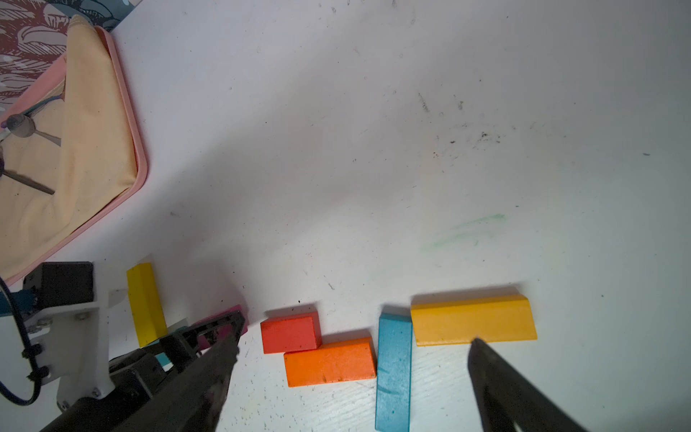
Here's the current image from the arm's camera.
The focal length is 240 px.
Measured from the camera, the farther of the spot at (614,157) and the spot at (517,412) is the spot at (614,157).
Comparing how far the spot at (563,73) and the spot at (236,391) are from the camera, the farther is the spot at (236,391).
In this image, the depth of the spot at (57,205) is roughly 0.36 meters.
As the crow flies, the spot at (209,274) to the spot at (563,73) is 0.40 meters.
